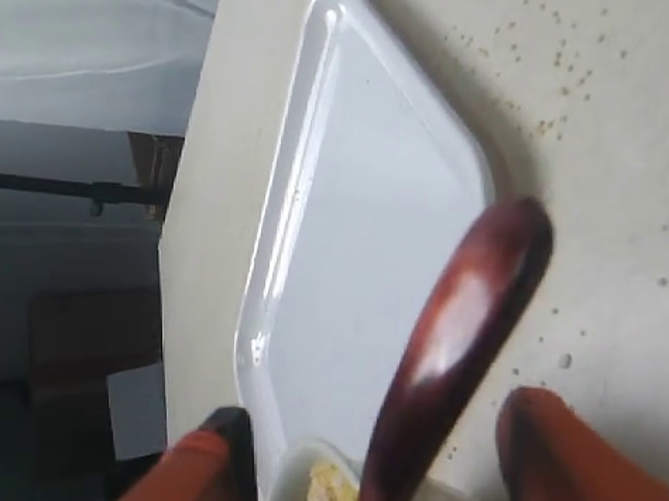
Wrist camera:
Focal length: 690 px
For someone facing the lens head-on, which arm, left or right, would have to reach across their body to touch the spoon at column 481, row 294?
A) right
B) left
A
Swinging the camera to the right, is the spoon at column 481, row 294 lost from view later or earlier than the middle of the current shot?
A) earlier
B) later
B
